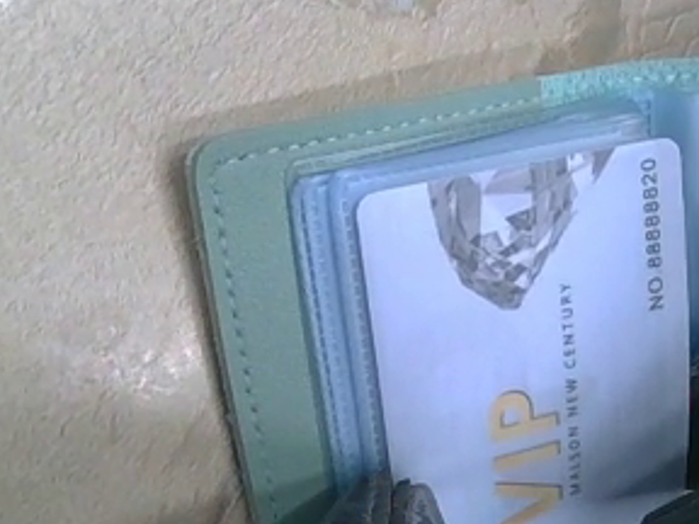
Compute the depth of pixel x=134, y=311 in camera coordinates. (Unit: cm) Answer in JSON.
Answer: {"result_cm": 12.9}
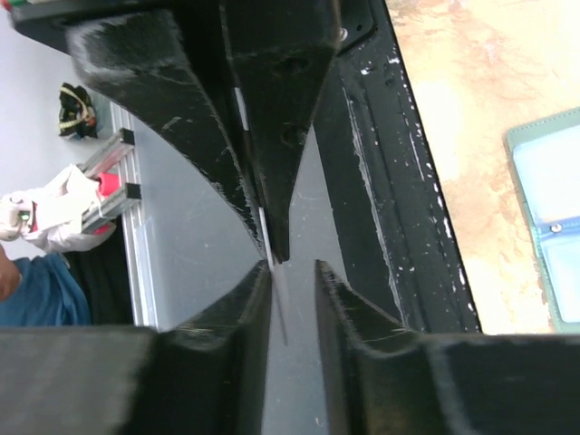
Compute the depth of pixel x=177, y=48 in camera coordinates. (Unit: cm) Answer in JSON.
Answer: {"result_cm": 6.5}
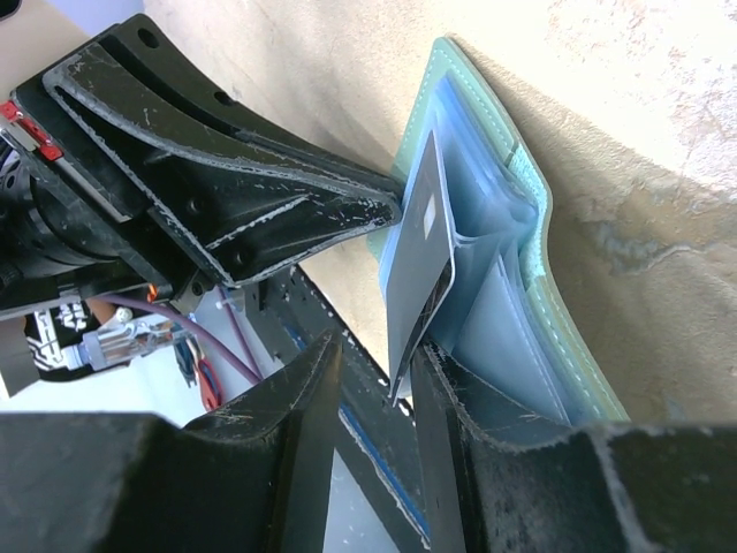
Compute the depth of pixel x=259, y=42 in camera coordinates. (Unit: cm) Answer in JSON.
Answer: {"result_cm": 26.5}
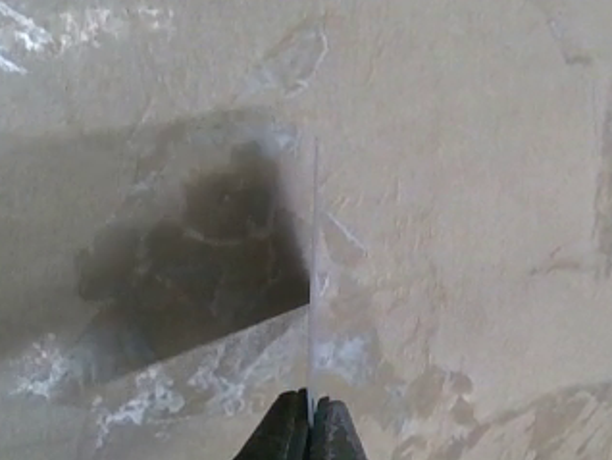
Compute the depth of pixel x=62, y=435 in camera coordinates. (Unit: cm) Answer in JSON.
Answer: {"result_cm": 17.6}
